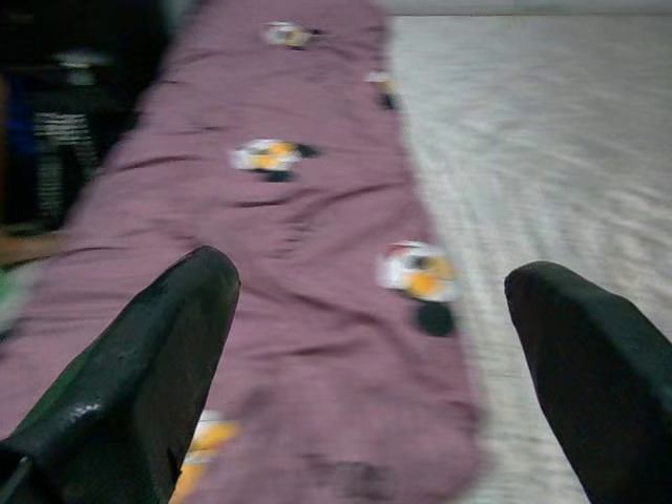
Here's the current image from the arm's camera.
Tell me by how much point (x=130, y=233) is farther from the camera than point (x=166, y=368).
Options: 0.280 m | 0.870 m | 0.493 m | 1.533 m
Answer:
0.493 m
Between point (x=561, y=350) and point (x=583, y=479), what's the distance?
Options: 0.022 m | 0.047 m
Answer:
0.022 m
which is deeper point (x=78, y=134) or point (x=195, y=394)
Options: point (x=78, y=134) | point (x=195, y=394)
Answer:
point (x=78, y=134)
